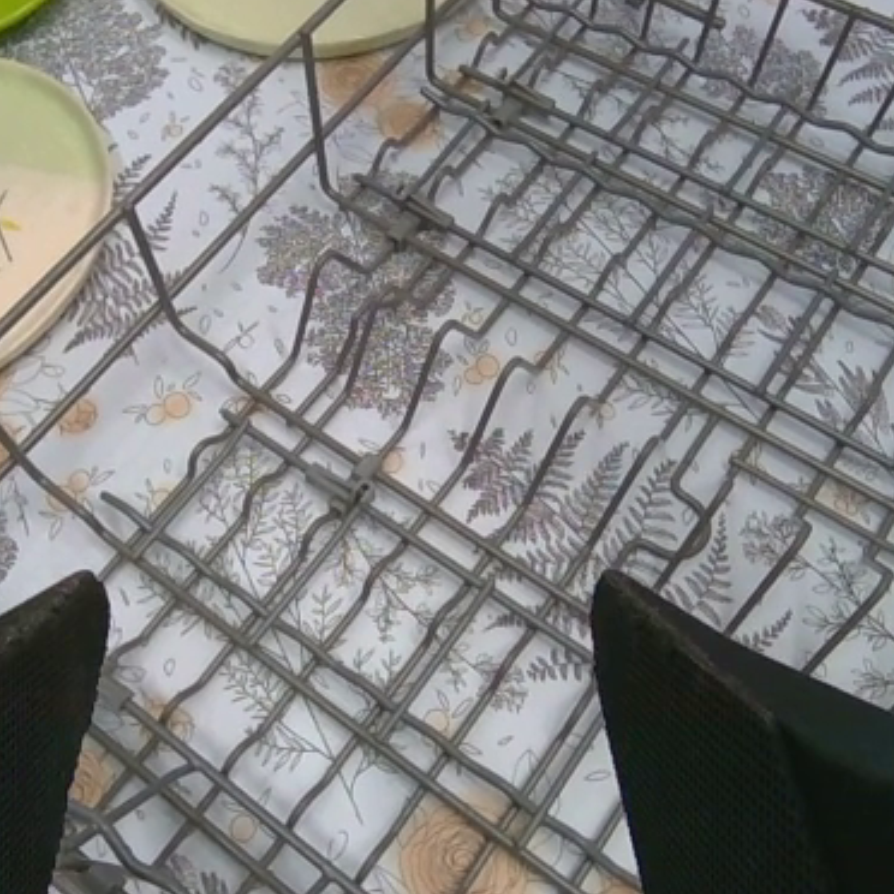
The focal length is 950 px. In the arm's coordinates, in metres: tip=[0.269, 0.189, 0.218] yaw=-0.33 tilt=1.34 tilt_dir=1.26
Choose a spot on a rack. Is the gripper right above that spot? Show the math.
Rack: pixel (719, 287)
Spot straight below the gripper: (383, 788)
Gap right in the picture ≈ 0.147 m
Gap up in the picture ≈ 0.205 m
Picture right, in the arm's axes = (cos(yaw), sin(yaw)) = (cos(-0.33), sin(-0.33)) = (0.946, -0.324)
Picture up, in the arm's axes = (-sin(yaw), cos(yaw)) = (0.324, 0.946)
Move = gap right × picture right + gap up × picture up = 0.147 × (0.946, -0.324) + 0.205 × (0.324, 0.946) = (0.205, 0.146) m
Target = tip + move = (0.269, 0.189) + (0.205, 0.146) = (0.474, 0.335) m
Distance to move = √(0.205² + 0.146²) = 0.252 m
Lined up (within 0.02 m)? 0.252 ≥ 0.02, so no
